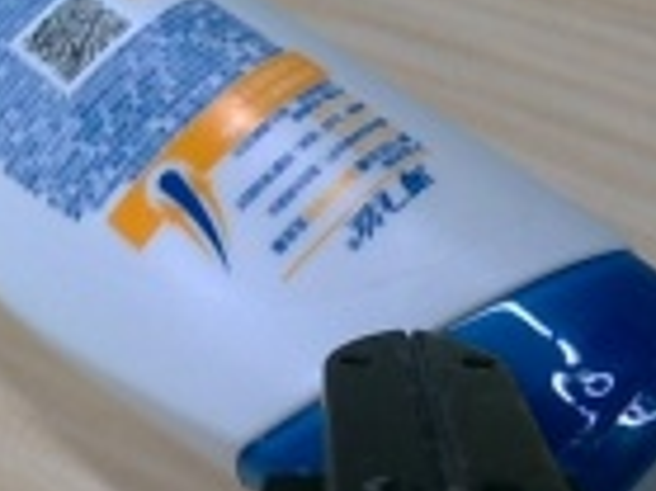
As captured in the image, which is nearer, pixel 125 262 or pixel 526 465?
pixel 526 465

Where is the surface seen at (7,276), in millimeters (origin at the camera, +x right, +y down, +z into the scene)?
(-43, 4, 138)

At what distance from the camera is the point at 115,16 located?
5.52 inches

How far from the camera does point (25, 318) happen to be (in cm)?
13.9

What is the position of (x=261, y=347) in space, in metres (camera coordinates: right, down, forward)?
(-0.008, 0.012, 0.115)

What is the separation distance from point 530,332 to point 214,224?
4.7cm

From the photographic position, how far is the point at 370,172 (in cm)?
12.6

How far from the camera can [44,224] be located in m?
0.134

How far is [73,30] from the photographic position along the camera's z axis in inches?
5.52

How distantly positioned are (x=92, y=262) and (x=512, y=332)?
0.197 ft

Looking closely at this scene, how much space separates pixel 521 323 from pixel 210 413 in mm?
44

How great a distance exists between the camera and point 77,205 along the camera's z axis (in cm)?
13.2

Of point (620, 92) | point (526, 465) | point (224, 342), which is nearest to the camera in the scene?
point (526, 465)

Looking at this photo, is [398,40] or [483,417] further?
[398,40]

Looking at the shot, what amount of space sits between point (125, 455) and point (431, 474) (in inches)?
3.13

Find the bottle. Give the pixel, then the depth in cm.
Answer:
(205, 177), 12.8 cm

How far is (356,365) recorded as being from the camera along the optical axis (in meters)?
0.093

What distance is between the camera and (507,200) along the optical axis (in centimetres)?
12.5
